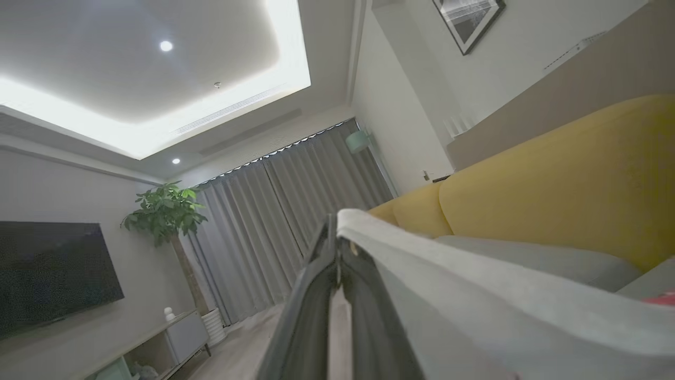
### How far away does pixel column 537, row 94 sit from the point where this was shot, in meters? Tell me briefly.
1.04m.

### What's the range from the camera to pixel column 267, row 165, in meters? Tell me briefly.
3.84m.

### Distance, pixel column 267, row 165 to pixel column 537, row 94, in meters? Tell me briefly.
3.36m

### How much greater is the camera distance to pixel column 146, row 258 than to pixel column 475, row 172, in meters? Answer in a sentence.
That's about 1.49m.

